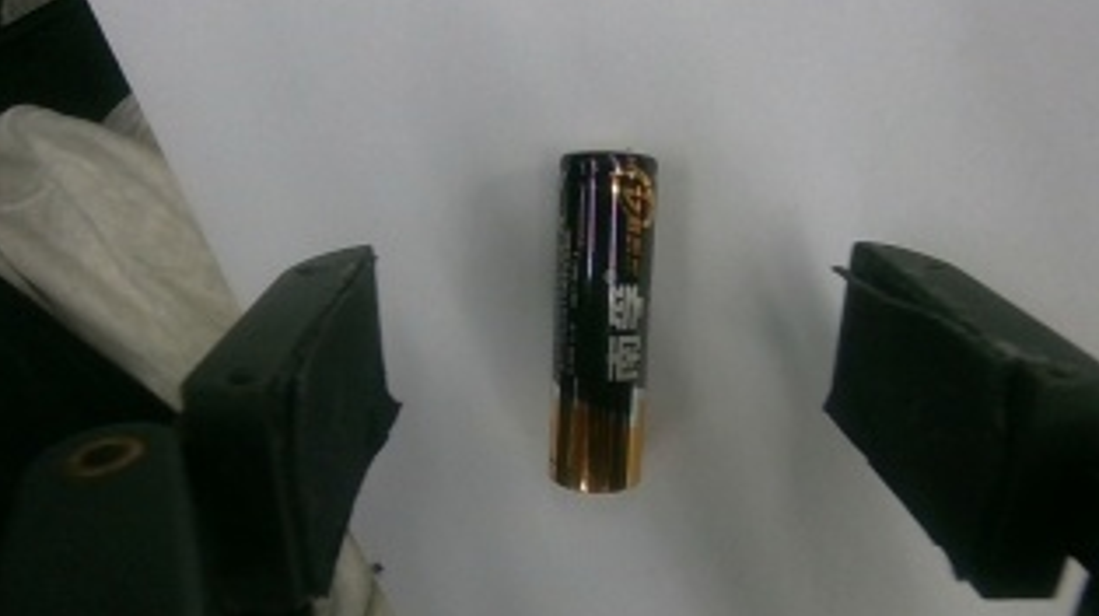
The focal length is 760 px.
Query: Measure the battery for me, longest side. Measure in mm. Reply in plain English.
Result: 49mm or so.
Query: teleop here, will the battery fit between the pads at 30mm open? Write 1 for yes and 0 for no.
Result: 1
